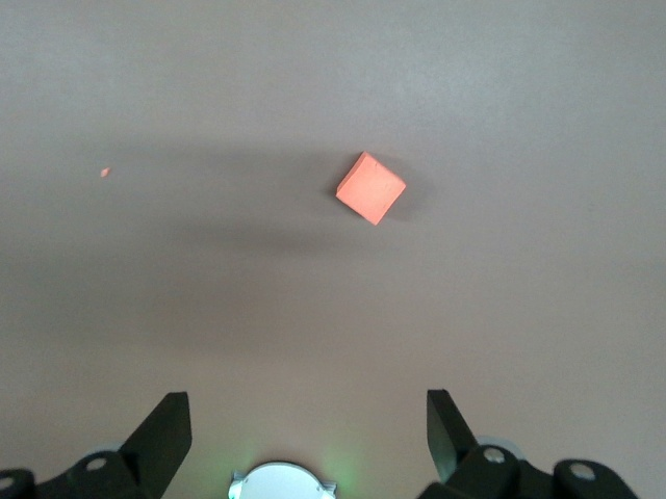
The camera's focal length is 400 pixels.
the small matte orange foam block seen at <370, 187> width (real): 6.5 cm
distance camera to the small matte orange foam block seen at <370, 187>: 49.1 cm
